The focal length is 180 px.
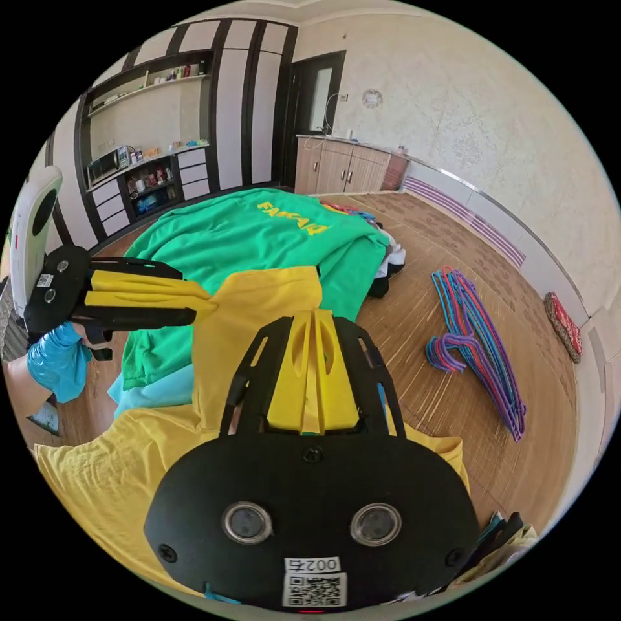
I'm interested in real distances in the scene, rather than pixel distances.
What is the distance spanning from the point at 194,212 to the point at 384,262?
1.918 ft

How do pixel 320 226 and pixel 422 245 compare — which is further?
pixel 422 245

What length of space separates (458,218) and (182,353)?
6.294 feet

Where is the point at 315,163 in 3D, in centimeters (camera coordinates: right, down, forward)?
(3.4, -155.2, 148.8)

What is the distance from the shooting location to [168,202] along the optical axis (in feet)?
5.61

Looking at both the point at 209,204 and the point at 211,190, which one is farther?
the point at 211,190

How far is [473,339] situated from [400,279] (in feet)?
0.80

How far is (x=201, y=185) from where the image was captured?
1.81 m

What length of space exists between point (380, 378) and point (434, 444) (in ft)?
0.89

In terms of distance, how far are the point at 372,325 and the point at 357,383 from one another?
280mm

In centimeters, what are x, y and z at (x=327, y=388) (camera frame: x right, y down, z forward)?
(0.6, 3.0, 7.1)

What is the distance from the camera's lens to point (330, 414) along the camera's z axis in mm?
62

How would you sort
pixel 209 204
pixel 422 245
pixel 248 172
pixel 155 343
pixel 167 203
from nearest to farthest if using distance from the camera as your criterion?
pixel 155 343, pixel 209 204, pixel 422 245, pixel 167 203, pixel 248 172

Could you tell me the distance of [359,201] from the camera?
0.87 metres

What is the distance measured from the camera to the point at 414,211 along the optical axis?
0.99m

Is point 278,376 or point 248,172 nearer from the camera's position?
point 278,376

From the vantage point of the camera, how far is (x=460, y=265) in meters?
0.60

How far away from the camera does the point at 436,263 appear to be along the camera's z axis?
1.831 ft

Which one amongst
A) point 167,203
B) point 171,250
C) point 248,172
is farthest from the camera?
point 248,172

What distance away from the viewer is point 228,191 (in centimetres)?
206.6

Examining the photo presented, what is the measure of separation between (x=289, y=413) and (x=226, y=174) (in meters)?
2.98

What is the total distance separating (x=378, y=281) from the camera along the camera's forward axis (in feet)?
1.26

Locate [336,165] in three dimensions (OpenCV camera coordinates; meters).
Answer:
(0.226, -1.392, 1.360)
